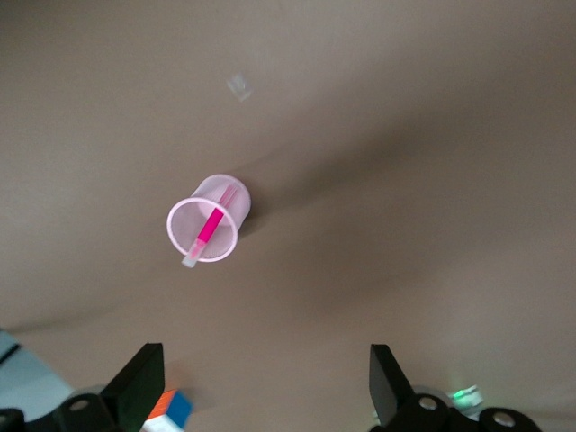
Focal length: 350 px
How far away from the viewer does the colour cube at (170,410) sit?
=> 68.9 cm.
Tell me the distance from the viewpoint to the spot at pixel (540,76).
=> 40.4 cm.
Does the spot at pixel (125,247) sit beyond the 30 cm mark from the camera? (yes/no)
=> Yes.
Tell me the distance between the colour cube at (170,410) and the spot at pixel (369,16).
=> 75.5 cm.
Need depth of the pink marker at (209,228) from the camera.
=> 45.2 cm.
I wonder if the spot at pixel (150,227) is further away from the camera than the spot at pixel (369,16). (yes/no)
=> Yes.
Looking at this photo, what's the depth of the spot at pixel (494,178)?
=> 46.2 cm.
